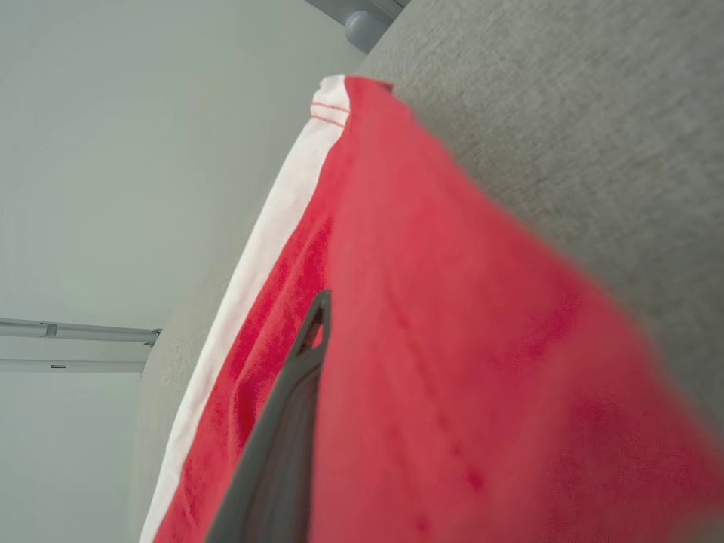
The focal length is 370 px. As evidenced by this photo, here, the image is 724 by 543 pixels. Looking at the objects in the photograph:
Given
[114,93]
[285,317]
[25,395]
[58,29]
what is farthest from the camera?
[25,395]

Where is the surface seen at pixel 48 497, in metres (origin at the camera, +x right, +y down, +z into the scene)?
(-0.748, 0.545, 0.804)

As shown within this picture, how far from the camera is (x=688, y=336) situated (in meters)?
0.069

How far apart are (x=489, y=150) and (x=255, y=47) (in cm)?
45.0

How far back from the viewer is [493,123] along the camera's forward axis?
0.352 feet

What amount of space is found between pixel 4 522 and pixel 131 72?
1.020m

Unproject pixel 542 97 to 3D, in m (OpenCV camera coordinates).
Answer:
(0.046, -0.044, 0.098)

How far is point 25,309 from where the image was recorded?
0.833m

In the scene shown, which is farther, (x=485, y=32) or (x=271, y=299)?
(x=271, y=299)

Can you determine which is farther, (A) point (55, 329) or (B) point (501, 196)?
(A) point (55, 329)

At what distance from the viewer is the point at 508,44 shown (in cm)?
10.9

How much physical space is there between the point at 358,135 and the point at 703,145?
3.86 inches

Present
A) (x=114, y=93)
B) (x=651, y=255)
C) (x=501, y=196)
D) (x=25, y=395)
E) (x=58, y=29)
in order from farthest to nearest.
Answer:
(x=25, y=395)
(x=114, y=93)
(x=58, y=29)
(x=501, y=196)
(x=651, y=255)

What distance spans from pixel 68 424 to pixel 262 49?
1.007 metres

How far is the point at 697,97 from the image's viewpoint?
2.87 inches

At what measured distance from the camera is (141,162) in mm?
554

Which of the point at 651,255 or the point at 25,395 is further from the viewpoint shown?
the point at 25,395

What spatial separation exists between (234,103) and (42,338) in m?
0.857

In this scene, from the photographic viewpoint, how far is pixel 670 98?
0.077m

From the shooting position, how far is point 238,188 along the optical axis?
0.653m

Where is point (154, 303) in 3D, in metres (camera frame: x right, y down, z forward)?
(-0.549, 0.085, 0.940)

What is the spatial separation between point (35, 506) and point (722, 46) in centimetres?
124.9

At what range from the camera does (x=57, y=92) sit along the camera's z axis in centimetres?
42.7
